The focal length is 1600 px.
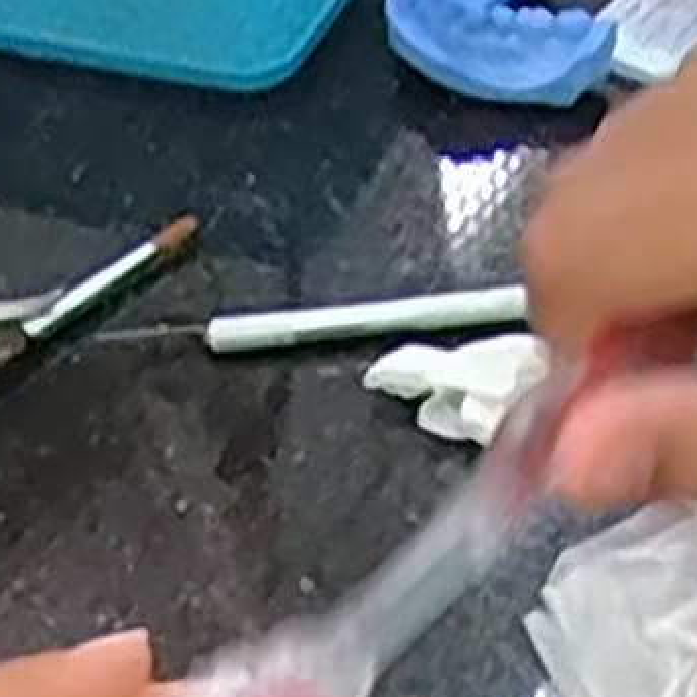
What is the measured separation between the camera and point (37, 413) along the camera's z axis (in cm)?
37.4

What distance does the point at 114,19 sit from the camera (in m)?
0.451

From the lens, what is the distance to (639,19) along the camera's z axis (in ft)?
1.476

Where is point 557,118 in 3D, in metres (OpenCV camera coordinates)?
(0.057, -0.063, 0.434)

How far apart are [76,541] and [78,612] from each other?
0.018 m

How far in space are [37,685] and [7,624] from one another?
158 mm

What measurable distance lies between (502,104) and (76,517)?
6.52 inches

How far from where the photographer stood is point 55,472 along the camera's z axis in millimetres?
364

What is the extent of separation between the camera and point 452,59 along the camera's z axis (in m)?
0.435

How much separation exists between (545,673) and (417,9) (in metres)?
0.199

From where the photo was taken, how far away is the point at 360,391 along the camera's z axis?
14.37 inches

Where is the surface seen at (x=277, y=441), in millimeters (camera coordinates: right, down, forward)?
(-16, 21, 362)

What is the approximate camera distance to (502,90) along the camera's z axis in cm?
43.4

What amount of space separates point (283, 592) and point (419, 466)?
41mm

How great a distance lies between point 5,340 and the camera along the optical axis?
38.8 centimetres

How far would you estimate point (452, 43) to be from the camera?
1.419 feet

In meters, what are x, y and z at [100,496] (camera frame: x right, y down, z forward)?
(-0.054, 0.032, 0.358)
